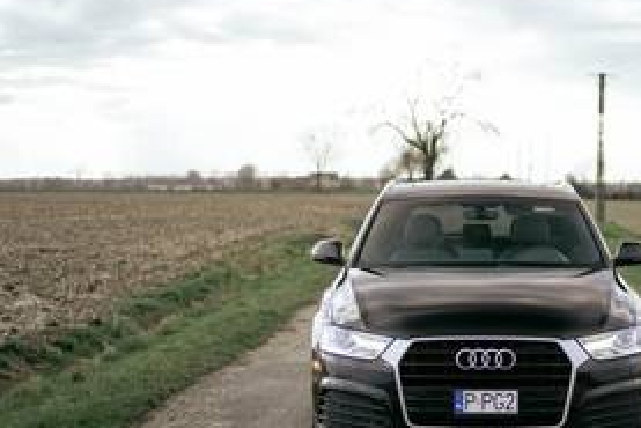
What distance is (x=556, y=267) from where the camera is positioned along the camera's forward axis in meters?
7.26

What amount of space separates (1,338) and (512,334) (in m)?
9.00

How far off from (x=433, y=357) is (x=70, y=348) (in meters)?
8.22

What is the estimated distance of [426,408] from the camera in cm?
600

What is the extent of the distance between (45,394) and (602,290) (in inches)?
225

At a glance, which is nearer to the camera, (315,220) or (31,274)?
(31,274)

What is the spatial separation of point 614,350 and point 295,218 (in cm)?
5525

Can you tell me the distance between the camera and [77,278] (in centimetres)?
2211

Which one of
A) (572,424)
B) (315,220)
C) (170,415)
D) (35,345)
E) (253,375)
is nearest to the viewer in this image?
(572,424)

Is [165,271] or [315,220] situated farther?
[315,220]

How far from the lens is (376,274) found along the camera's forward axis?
23.7 ft

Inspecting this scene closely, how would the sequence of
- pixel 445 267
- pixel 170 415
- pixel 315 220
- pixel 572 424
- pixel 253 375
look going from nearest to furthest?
pixel 572 424 → pixel 445 267 → pixel 170 415 → pixel 253 375 → pixel 315 220

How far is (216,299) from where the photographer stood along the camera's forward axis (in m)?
19.1

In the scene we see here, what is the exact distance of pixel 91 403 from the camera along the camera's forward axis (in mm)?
9196

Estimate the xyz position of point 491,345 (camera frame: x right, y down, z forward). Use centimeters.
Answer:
(95, 74, 593)

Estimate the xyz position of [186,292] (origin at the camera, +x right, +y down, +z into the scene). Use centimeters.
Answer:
(-233, 140, 1972)

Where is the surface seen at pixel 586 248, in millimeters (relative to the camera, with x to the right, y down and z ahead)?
(1887, 248, 7497)

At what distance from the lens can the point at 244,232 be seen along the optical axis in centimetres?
4453

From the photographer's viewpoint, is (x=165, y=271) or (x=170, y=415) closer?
(x=170, y=415)

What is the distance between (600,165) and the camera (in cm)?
4915

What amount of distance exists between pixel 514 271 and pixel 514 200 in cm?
88

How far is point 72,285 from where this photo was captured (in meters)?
20.6

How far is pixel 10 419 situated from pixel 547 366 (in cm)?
479
